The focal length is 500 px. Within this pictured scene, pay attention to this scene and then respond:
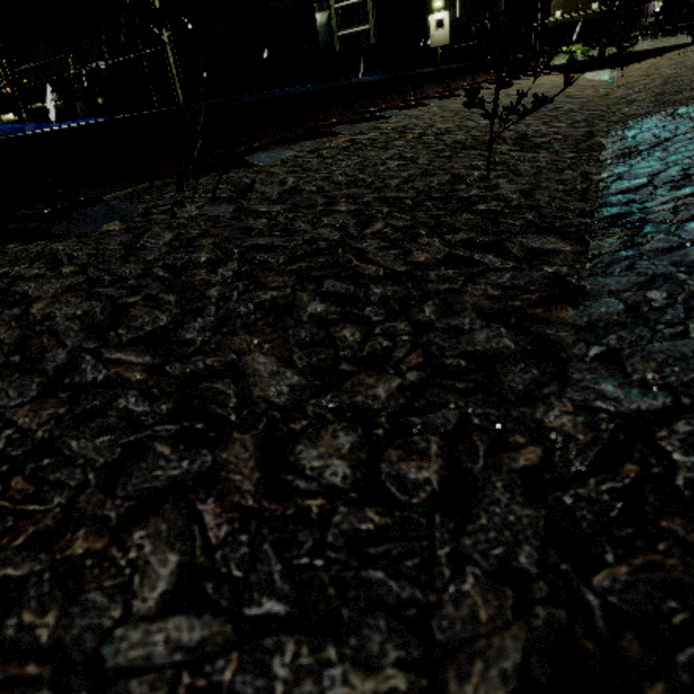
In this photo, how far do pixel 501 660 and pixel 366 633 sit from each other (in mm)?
82

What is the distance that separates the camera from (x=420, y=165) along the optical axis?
1521 mm

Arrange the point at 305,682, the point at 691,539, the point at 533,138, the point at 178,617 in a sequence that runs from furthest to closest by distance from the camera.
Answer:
1. the point at 533,138
2. the point at 691,539
3. the point at 178,617
4. the point at 305,682

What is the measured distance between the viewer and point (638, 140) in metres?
1.76

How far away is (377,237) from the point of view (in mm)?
969

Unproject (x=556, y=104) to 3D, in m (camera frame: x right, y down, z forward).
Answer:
(1.13, -1.33, 2.90)

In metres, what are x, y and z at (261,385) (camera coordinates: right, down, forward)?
(-0.10, 0.04, 0.55)

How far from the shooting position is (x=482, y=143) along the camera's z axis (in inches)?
71.7

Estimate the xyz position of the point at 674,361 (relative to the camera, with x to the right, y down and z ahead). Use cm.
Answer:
(33, 2, 54)

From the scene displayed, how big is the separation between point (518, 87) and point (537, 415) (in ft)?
14.8

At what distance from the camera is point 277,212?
3.65ft

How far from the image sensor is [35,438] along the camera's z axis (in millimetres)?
462

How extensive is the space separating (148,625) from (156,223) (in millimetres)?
903

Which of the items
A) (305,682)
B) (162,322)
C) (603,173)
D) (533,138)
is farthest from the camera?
(533,138)

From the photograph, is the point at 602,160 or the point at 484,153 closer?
the point at 602,160

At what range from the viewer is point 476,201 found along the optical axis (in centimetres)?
118

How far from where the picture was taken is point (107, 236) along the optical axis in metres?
0.98

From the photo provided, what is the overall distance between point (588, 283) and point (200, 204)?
84 centimetres

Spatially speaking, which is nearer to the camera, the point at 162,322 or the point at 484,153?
the point at 162,322

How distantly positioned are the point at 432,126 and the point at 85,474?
2140 mm

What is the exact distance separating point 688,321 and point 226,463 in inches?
22.3

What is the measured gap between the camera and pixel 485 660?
31 centimetres

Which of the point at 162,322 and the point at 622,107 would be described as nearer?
the point at 162,322
